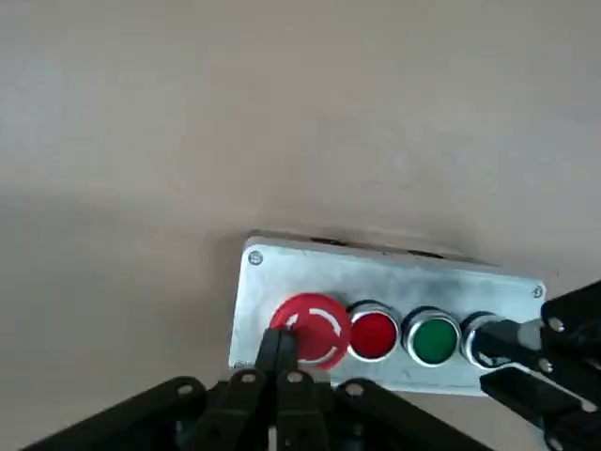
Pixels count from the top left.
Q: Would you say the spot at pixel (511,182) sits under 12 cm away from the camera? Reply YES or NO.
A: NO.
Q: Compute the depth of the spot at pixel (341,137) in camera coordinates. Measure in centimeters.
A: Approximately 24.1 cm.
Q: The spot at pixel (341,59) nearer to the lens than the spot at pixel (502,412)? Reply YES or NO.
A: YES.
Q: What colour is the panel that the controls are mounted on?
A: The panel is silver-grey.
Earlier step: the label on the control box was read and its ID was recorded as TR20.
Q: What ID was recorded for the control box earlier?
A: The control box's ID was recorded as TR20.
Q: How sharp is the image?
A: Slightly soft and low-resolution.
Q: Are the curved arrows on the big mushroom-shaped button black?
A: No, the curved arrows on that button are white.
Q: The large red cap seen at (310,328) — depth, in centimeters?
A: Approximately 16.6 cm.
